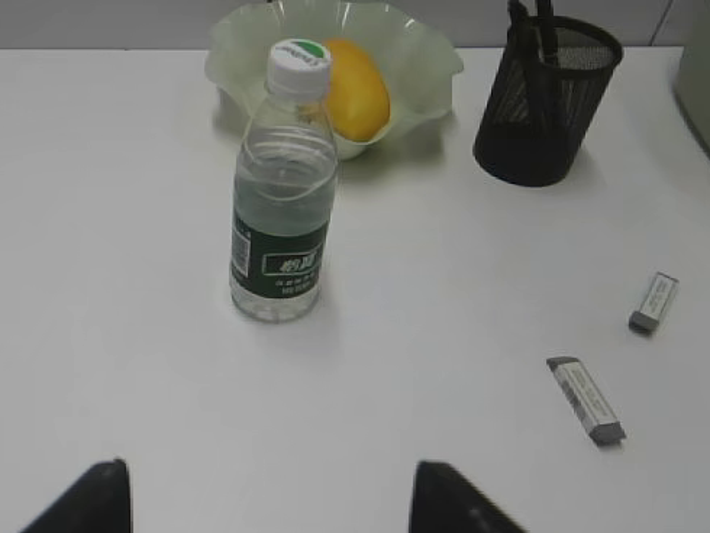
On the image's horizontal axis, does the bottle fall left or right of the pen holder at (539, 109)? left
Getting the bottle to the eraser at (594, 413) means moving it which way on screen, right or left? right
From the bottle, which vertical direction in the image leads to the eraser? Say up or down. down
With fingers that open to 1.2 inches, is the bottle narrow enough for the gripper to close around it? no
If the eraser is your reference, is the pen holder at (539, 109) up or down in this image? up
